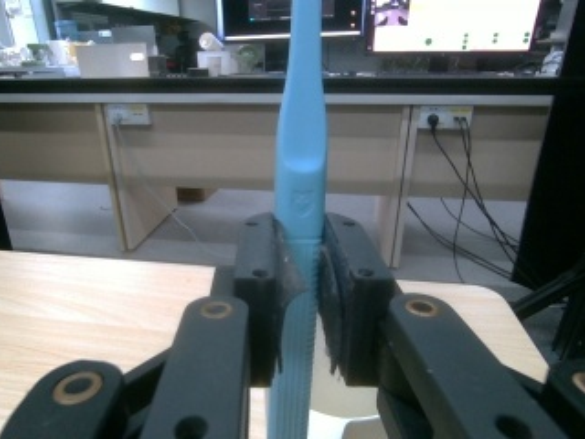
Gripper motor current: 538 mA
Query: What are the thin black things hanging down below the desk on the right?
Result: They are cables plugged into a power outlet.
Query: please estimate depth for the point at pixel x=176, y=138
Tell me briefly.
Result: It's about 1.41 m away.
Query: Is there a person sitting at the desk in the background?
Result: No, nobody is there.
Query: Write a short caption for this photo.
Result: Robot gripper at work in an office
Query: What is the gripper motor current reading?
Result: 538 mA
